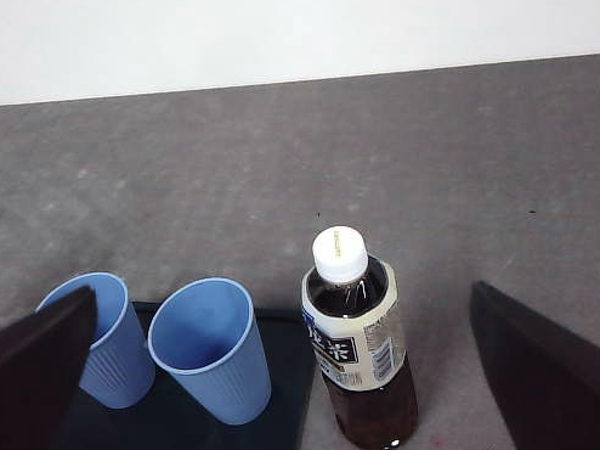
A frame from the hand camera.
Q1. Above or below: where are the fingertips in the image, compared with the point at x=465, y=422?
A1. above

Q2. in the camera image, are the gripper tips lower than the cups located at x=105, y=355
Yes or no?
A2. no

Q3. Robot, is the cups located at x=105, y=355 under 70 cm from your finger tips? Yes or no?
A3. yes

